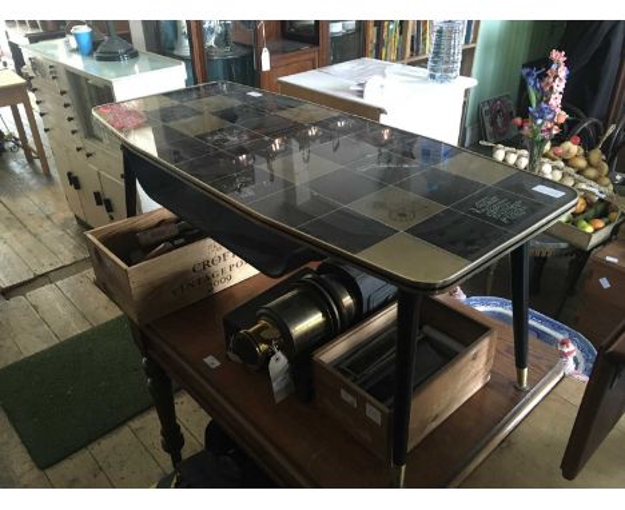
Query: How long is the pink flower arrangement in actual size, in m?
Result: 0.34 m.
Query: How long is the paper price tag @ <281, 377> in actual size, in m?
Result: 0.08 m.
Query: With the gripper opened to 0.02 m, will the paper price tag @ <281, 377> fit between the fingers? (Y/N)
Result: N.
